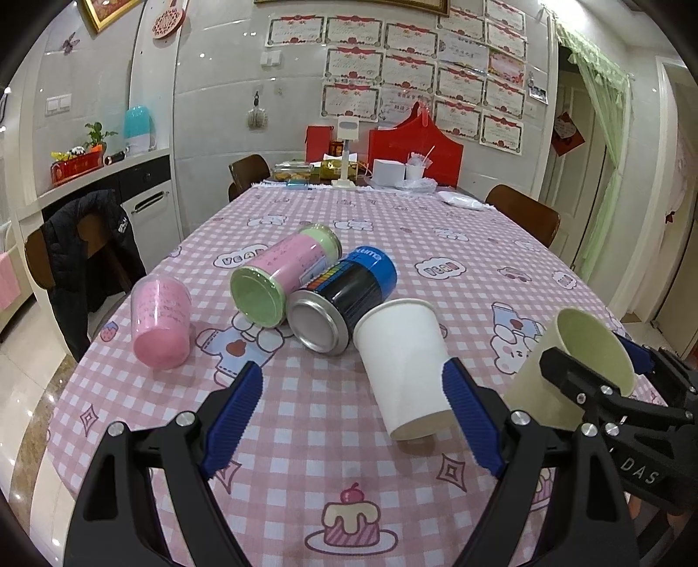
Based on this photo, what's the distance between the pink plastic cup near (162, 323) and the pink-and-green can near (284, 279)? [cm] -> 11.7 cm
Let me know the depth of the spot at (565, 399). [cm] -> 10.4 cm
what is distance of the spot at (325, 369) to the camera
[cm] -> 22.8 cm
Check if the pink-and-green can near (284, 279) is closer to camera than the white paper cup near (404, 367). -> No
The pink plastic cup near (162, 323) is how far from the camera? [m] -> 0.182 m
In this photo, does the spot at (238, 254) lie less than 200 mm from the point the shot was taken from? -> No
